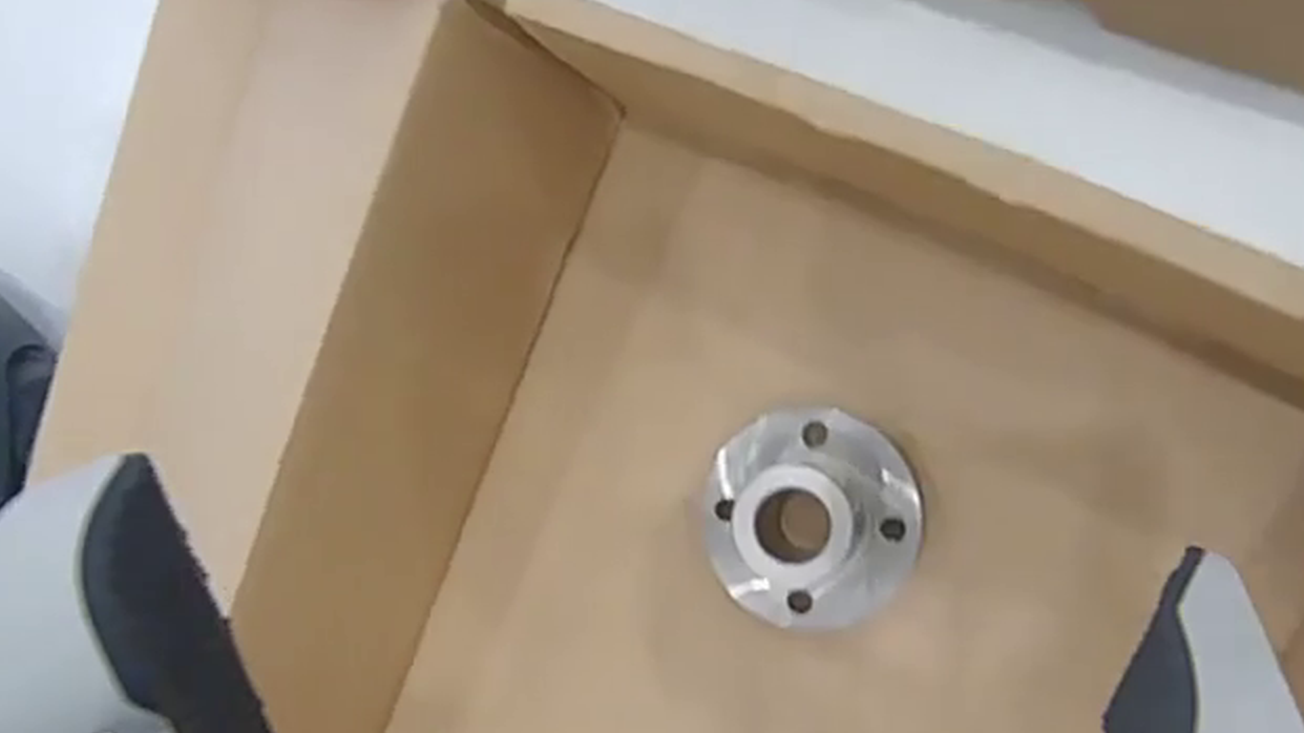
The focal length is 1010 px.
<question>Measure the width of the silver round flange at (813, 500) from the image. Reply in plain English.</question>
<answer>Best guess: 2.2 inches.</answer>
